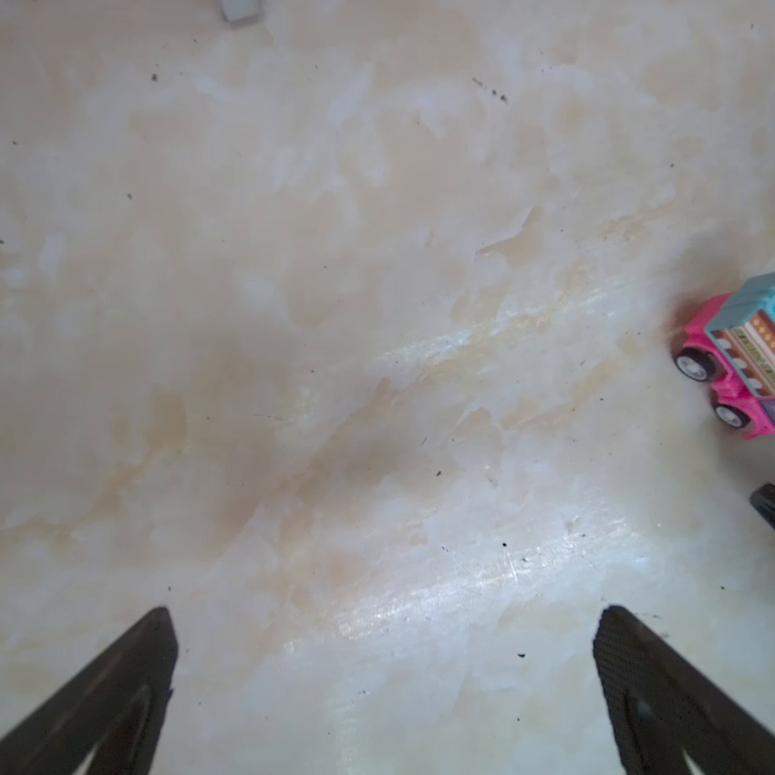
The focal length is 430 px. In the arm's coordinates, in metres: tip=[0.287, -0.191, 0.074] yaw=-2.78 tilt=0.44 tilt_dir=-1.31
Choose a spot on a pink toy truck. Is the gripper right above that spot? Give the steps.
Pink toy truck: at (761, 345)
Spot straight below the gripper: (374, 522)
Gap right in the image ≈ 0.119 m
Gap up in the image ≈ 0.059 m
Image right, in the arm's axes = (cos(yaw), sin(yaw)) = (cos(-2.78), sin(-2.78)) = (-0.935, -0.354)
Image up, in the arm's axes = (-sin(yaw), cos(yaw)) = (0.354, -0.935)
Move = gap right × image right + gap up × image up = 0.119 × (-0.935, -0.354) + 0.059 × (0.354, -0.935) = (-0.090, -0.097) m
Target = tip + move = (0.287, -0.191) + (-0.090, -0.097) = (0.197, -0.288) m
Length of the move = √((-0.090)² + (-0.097)²) = 0.132 m
Lined up (within 0.02 m)? 0.132 ≥ 0.02, so no
